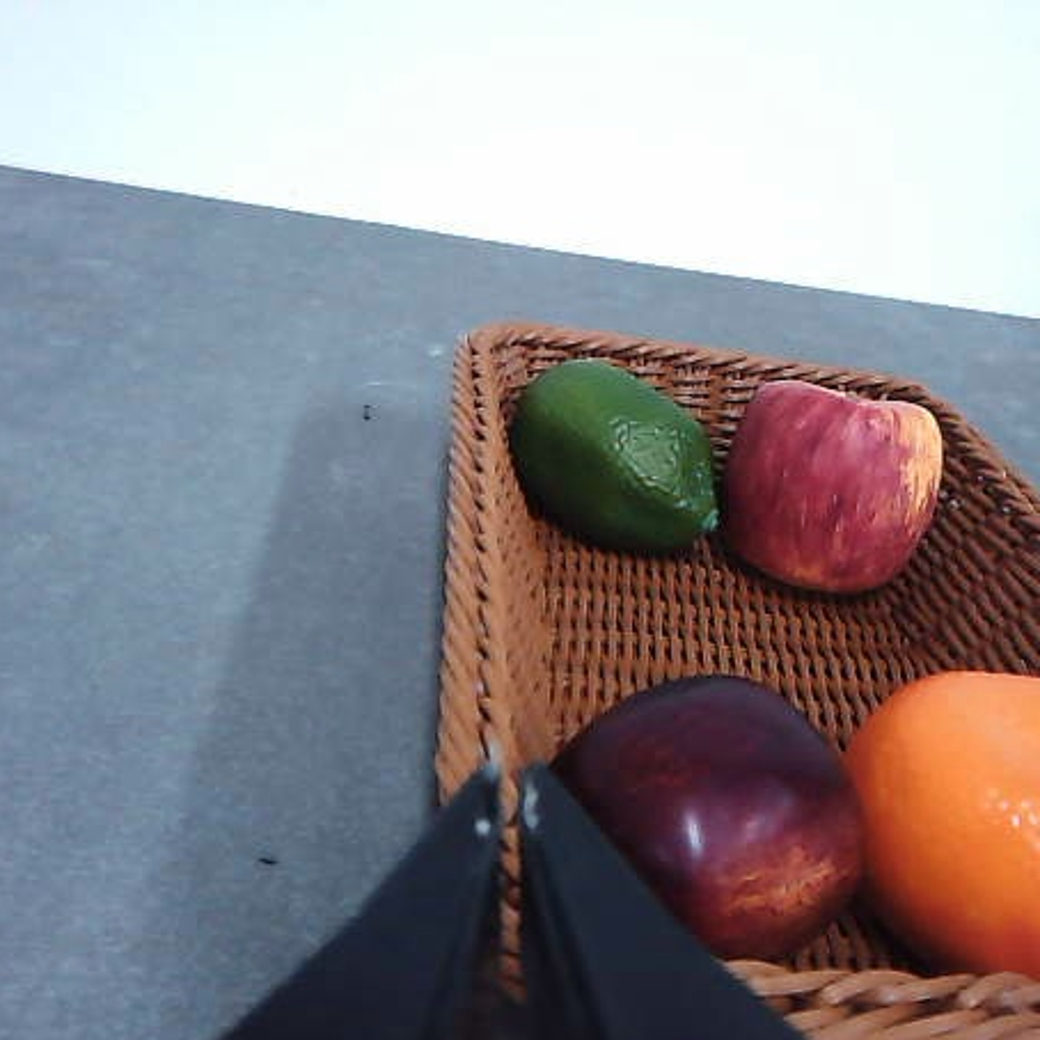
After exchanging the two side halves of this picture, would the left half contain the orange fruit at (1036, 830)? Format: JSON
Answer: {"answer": "yes"}
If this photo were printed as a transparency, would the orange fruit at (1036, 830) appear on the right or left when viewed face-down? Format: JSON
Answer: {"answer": "left"}
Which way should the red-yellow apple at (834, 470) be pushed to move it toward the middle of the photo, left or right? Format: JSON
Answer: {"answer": "left"}
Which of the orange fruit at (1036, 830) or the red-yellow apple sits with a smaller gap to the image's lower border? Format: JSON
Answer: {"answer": "the orange fruit"}
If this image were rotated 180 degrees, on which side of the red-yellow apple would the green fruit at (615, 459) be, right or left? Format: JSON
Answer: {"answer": "right"}
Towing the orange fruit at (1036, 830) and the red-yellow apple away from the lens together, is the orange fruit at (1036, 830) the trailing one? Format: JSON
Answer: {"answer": "yes"}
